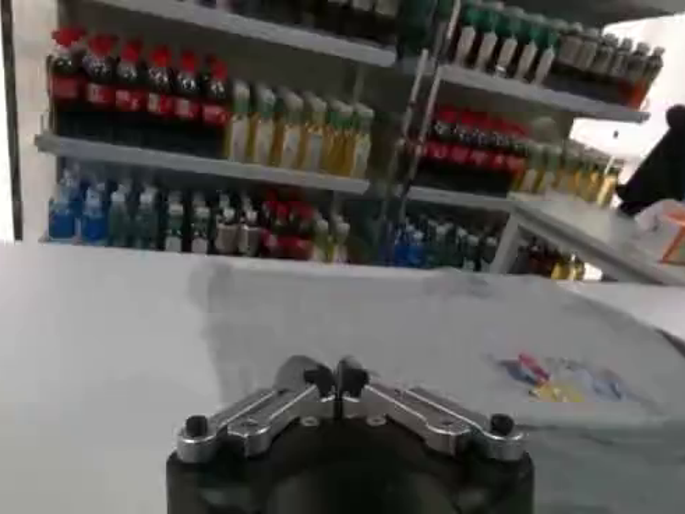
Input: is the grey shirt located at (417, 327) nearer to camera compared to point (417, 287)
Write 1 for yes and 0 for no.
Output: 1
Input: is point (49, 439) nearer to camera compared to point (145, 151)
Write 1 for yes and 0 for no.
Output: 1
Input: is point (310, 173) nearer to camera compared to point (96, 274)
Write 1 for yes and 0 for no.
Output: 0
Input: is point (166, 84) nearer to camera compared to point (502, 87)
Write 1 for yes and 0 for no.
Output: 1
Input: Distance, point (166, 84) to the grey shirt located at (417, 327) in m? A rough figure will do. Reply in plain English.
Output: My estimate is 0.97 meters.
